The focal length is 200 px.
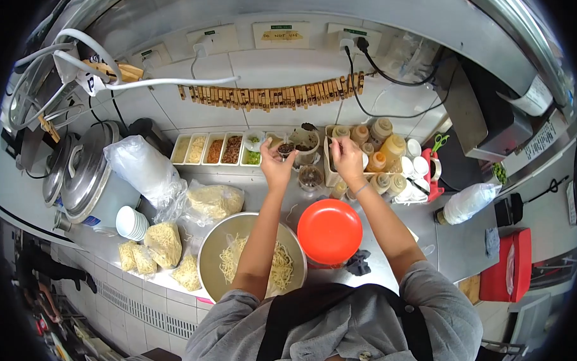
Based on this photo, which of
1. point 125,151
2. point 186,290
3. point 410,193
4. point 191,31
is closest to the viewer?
point 191,31

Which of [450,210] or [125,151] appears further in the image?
[450,210]

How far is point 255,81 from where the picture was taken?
479mm

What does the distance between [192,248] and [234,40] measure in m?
0.647

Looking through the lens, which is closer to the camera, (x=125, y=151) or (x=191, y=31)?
(x=191, y=31)

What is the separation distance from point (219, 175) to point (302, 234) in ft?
1.363

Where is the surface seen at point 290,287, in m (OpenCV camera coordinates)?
(0.004, 0.315, 0.518)

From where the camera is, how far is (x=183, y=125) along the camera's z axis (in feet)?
2.228

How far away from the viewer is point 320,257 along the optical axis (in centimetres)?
46.1

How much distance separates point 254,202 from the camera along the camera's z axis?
2.230 feet

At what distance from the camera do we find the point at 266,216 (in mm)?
434

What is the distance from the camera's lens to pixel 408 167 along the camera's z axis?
0.598 m

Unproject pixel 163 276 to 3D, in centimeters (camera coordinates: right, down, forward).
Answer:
(-45.2, 34.2, 53.3)

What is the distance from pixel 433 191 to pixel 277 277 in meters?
0.628

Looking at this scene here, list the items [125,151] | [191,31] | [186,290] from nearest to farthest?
[191,31], [125,151], [186,290]

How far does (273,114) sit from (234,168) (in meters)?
0.249

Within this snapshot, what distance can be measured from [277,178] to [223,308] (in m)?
0.311

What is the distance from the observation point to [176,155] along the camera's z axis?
65.5cm

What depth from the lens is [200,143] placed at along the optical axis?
68.1cm

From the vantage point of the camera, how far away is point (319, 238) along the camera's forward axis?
466 mm

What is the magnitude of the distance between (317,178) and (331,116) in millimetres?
211

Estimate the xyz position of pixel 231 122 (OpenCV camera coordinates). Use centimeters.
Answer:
(-21.6, -21.6, 69.0)
